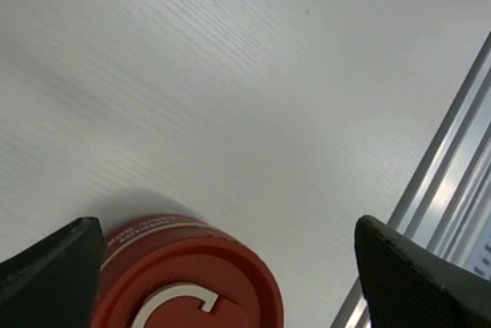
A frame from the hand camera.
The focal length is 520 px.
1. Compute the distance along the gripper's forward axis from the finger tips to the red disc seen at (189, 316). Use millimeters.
35 millimeters
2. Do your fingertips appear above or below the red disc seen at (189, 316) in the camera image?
Above
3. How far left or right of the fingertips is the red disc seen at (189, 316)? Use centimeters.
Left: 1.8 centimeters
